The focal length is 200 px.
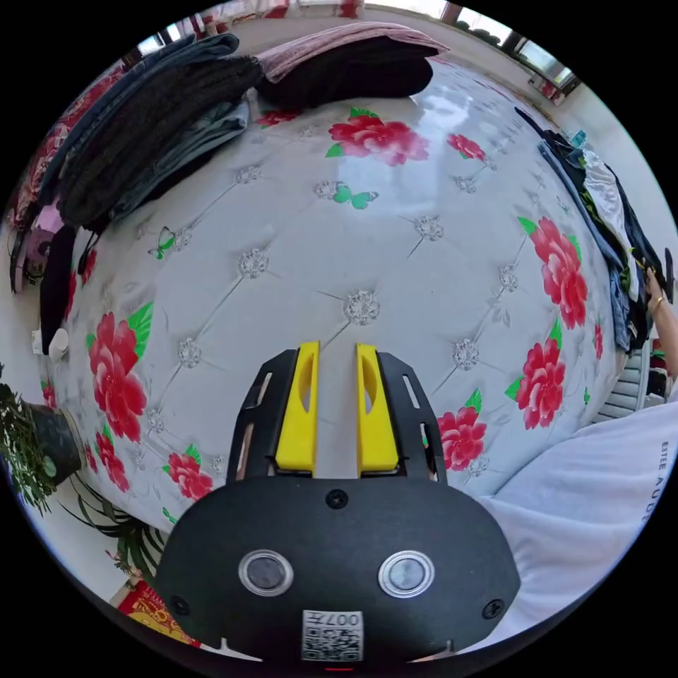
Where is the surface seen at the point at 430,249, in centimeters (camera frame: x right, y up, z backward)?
(9.9, 10.5, -19.3)

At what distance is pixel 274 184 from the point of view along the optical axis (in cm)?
19.2

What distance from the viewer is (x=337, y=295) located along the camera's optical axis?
19.1 cm

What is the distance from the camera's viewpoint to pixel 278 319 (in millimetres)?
190

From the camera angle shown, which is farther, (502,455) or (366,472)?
(502,455)

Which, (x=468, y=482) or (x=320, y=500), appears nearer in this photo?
(x=320, y=500)

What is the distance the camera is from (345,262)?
7.53 inches

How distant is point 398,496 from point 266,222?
25.3 cm

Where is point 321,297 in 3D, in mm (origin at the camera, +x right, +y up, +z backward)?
(-19, 46, -191)

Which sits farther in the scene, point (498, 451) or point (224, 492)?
point (498, 451)

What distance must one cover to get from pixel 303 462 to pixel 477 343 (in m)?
0.215

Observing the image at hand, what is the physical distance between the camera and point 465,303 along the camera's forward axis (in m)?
0.192

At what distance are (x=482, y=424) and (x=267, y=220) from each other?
34.6 centimetres

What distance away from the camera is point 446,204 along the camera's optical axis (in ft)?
0.637

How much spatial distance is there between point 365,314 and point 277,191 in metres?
0.185

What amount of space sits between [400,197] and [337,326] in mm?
175

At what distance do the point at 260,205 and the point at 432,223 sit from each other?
0.671 ft

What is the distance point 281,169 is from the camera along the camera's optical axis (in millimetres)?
192

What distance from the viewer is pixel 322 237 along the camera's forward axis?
19.1 cm

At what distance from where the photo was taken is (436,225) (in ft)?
0.634

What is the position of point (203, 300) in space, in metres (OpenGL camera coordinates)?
(-0.155, 0.049, -0.188)
